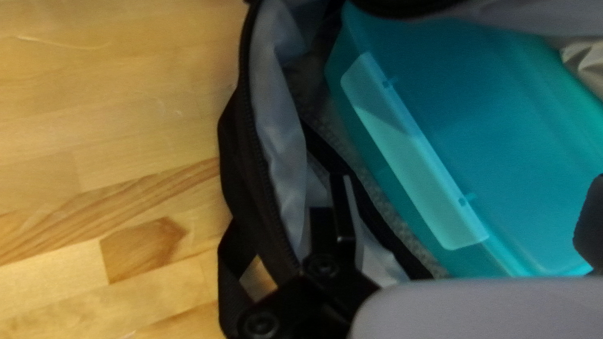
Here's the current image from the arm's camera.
Input: What's the depth of the teal lunch box @ (484, 130) in this frame?
[A] 0.929 m
[B] 1.994 m
[C] 0.202 m
[D] 0.433 m
Output: [C] 0.202 m
Input: Is pixel (590, 31) more than 0.1 m from where the picture was taken?
[A] Yes
[B] No
Output: [A] Yes
Input: Need the farther of pixel (209, 29) and pixel (569, 47) from the camera.
[A] pixel (209, 29)
[B] pixel (569, 47)
Output: [A] pixel (209, 29)
Input: Please report the distance between the lens and the black strap @ (235, 273).
[A] 0.378 m
[B] 0.241 m
Output: [B] 0.241 m
Input: Which of pixel (282, 213) and pixel (170, 330) is at the greater distance from the camera?
[A] pixel (282, 213)
[B] pixel (170, 330)
Output: [B] pixel (170, 330)
Input: Distance from camera to pixel (111, 166) minus distance to pixel (282, 199): what is it?
[A] 0.025 m
[B] 0.079 m
[C] 0.142 m
[D] 0.044 m
Output: [B] 0.079 m
